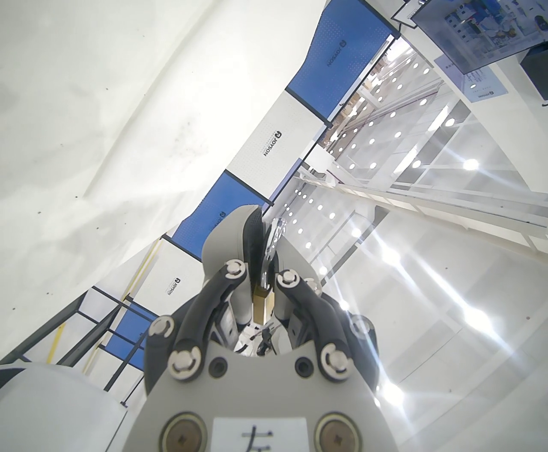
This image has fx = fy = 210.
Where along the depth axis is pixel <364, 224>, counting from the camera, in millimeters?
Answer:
Maybe 9074 mm.
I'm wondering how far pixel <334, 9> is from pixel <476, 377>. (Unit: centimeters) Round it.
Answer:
908 cm
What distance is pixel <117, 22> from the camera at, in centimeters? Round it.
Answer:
Pixel <117, 22> sits about 8 cm away.
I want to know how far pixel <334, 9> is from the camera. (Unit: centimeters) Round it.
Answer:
That's 241 cm.
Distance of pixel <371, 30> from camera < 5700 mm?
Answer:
Yes.
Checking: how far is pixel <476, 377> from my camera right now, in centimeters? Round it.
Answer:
I'd estimate 510 cm.
